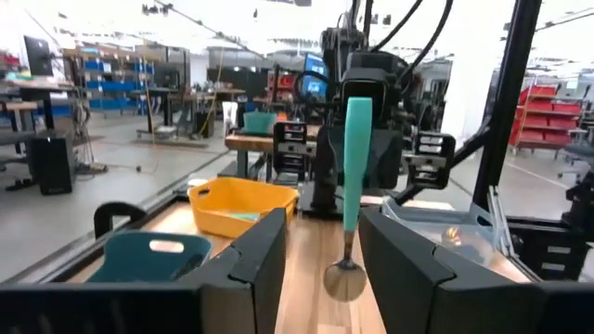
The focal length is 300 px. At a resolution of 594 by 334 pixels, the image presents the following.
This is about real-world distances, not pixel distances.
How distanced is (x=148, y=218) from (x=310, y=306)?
40.1 cm

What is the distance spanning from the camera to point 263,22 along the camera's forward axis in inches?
188.21

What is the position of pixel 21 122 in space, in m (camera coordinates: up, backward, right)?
(0.499, -3.192, -2.971)

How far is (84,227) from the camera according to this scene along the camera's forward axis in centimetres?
229.9

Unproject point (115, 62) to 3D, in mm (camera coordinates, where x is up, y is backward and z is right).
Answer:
(1828, -5093, -3133)

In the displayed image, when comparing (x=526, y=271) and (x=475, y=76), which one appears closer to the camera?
(x=526, y=271)

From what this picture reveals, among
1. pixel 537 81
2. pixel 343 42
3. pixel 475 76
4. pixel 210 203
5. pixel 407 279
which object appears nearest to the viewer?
pixel 407 279

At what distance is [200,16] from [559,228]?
212.17 inches

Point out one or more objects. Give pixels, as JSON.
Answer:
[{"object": "teal-handled spoon", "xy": [357, 159]}]

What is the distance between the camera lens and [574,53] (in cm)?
441.7

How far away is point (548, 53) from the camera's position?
176.62 inches

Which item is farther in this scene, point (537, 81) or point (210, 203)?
point (537, 81)

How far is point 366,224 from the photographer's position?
97 mm

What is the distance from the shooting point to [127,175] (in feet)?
11.671

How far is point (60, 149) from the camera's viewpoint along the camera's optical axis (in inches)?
113.54

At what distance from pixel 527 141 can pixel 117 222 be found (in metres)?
6.301

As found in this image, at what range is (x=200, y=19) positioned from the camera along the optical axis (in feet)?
15.977

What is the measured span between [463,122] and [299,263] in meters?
4.446
